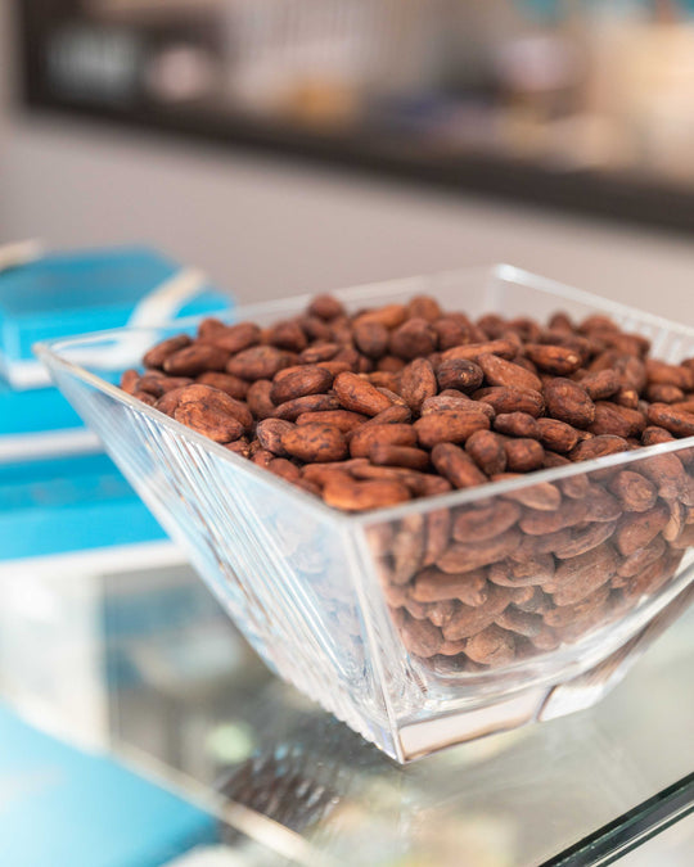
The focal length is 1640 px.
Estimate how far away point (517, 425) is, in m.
0.486
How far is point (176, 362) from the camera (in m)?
0.578
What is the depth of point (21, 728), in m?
0.536
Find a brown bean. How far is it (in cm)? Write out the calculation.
Location: (364, 493)
Opposite edges: (323, 492), (409, 495)
Size in the image = sqrt((409 - 323)**2 + (495 - 492)**2) = 86 px
Real size ~ 2.3 cm
Distance from the camera = focal length * real size / size in the image = 1640 * 2.3 / 86 = 43.9 cm
